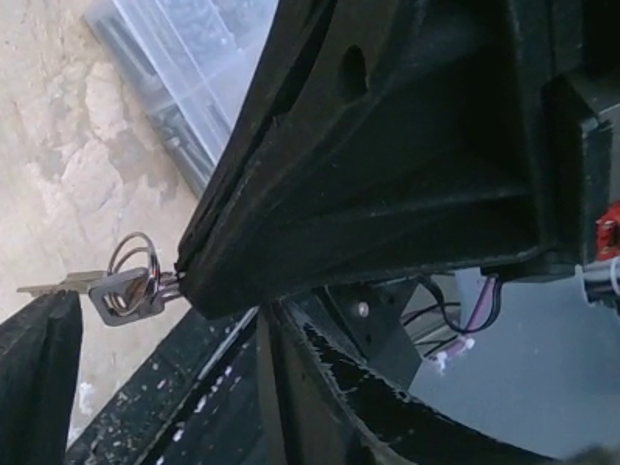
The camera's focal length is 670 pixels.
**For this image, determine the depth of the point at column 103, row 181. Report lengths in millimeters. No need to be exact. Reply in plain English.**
Looks like 325mm.

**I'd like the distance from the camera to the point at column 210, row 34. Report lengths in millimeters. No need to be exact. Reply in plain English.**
Looks like 342mm.

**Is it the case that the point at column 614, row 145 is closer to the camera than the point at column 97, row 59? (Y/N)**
Y

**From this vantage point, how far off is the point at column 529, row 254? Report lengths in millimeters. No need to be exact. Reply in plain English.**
Its depth is about 147mm.

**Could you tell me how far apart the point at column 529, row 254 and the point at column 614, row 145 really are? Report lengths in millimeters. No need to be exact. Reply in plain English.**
I'd say 40mm.

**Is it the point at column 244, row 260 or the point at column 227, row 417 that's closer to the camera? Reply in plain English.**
The point at column 244, row 260 is closest.

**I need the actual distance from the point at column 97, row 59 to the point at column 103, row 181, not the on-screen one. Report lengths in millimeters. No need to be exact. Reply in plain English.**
Just about 66mm.

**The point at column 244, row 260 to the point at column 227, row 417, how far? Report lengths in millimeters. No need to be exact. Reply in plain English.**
My estimate is 232mm.

